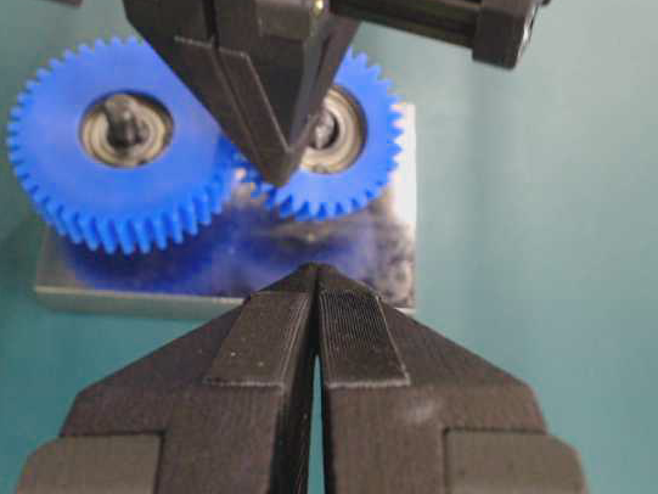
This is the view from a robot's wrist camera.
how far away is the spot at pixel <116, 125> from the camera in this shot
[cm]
24.1cm.
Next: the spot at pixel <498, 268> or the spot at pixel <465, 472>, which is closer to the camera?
The spot at pixel <465, 472>.
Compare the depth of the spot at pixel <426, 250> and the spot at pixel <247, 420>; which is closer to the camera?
The spot at pixel <247, 420>.
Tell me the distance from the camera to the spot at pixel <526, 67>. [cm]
34.2cm.
